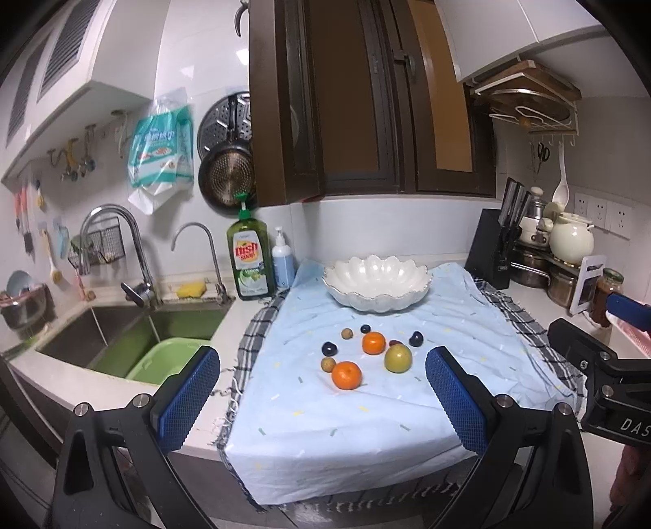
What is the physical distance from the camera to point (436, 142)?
71.8 cm

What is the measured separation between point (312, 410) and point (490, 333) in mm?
399

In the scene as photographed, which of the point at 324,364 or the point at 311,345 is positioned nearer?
the point at 324,364

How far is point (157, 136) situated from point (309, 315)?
726mm

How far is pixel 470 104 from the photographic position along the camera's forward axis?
649 mm

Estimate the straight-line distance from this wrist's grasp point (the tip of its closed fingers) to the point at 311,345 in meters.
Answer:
0.36

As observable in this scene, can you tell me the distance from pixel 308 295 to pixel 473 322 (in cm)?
43.8

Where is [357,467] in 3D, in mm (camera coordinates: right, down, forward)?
(46, 247, 253)

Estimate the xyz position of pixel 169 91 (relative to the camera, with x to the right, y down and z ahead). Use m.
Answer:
(-0.514, -0.619, 0.544)

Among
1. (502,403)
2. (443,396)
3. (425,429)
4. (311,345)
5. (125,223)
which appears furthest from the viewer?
(125,223)

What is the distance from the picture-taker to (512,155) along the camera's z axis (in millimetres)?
639

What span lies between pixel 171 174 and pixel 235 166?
0.20m

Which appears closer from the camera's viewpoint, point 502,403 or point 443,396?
point 502,403

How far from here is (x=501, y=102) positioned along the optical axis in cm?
46.2

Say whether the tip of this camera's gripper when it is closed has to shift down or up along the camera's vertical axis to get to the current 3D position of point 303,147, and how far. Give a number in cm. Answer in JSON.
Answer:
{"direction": "up", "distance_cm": 39.4}

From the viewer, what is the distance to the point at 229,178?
25.00 inches

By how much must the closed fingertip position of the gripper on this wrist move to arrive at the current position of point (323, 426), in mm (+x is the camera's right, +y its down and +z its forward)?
(1, 169, 168)

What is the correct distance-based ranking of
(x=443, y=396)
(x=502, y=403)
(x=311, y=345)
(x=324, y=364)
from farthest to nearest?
(x=311, y=345) → (x=324, y=364) → (x=443, y=396) → (x=502, y=403)

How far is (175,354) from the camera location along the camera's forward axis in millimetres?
708

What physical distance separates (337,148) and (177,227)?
2.023ft

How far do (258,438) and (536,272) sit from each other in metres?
0.85

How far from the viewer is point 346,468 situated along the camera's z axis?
0.26m

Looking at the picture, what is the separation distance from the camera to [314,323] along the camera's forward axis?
0.56m

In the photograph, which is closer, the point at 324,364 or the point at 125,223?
the point at 324,364

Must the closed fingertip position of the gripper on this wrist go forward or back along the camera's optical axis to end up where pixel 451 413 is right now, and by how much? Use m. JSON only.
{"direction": "back", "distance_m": 0.050}

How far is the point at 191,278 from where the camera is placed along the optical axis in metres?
0.79

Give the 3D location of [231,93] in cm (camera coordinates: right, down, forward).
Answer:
(-27.8, -55.9, 57.5)
